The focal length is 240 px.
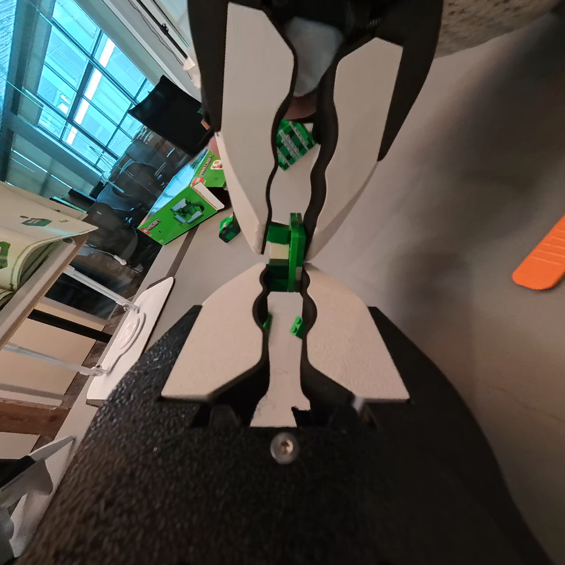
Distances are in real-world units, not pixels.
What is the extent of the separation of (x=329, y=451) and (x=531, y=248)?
0.160 metres

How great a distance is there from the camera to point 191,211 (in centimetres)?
52.1

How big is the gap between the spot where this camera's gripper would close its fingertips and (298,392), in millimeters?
95

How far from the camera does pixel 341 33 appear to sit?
0.102 m

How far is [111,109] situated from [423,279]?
600.6cm

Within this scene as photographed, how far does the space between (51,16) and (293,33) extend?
18.717 ft

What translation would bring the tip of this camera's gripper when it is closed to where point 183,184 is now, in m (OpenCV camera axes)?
(-0.207, -0.195, 0.351)

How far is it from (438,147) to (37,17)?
5736 millimetres

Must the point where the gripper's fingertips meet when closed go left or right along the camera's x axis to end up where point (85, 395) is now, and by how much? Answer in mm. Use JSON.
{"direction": "left", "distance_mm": 371}

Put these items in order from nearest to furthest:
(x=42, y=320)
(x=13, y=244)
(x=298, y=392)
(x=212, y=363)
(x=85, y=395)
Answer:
(x=212, y=363), (x=298, y=392), (x=13, y=244), (x=85, y=395), (x=42, y=320)

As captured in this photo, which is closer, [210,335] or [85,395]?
[210,335]

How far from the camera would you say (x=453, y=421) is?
0.058 m

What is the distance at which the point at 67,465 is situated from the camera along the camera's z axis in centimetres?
34.2

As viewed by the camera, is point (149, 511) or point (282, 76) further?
point (282, 76)

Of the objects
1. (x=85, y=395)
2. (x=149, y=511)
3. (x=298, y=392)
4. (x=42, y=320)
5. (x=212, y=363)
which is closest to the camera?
(x=149, y=511)

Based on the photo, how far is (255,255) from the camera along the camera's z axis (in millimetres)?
317

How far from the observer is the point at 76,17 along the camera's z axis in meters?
3.249

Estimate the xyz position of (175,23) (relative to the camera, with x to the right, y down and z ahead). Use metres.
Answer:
(-1.434, -3.482, 3.186)

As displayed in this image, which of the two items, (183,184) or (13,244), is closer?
(13,244)

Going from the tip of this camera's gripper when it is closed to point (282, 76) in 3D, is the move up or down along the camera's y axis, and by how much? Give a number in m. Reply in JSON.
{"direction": "up", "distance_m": 0.072}

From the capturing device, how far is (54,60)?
3695 millimetres

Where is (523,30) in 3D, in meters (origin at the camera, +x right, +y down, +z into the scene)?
(0.223, -0.233, 0.219)

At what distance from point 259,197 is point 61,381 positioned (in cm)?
400.5

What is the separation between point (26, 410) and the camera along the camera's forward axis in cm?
167.3

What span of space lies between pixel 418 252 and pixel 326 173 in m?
0.107

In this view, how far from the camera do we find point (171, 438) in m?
0.051

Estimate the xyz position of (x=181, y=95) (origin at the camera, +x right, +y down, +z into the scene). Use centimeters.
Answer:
(-60.2, -111.2, 141.2)
